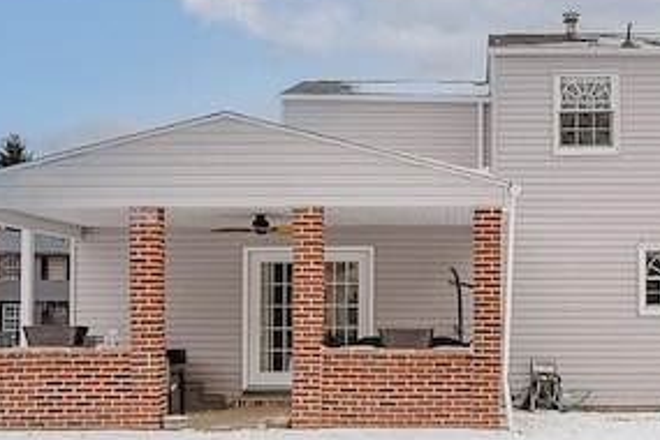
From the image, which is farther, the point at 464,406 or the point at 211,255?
the point at 211,255

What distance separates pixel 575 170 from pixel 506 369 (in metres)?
4.23

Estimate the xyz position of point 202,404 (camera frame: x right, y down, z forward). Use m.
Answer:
(-1.72, 2.51, 21.06)

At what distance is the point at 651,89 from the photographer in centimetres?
2054

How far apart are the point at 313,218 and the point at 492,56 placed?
4.45 metres

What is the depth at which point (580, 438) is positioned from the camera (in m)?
16.8

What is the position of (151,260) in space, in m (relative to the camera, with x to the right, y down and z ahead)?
(-2.06, 0.46, 17.86)

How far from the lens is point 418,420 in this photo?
17.5 m

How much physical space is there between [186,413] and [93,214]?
285 cm

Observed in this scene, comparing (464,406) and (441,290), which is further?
(441,290)

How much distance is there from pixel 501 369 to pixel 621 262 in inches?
150

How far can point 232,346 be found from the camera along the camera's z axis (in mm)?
21526

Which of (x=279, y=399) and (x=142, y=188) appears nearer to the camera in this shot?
(x=142, y=188)

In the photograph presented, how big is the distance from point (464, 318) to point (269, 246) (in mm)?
2955

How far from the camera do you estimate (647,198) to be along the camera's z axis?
20519 millimetres

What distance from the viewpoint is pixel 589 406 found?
20.4m

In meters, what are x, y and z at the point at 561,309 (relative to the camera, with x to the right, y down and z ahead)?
(3.16, 1.23, 20.54)

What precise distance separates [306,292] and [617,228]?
5.11 m

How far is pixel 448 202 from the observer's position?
677 inches

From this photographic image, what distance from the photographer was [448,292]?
69.6 feet

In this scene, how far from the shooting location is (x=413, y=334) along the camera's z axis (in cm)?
1803
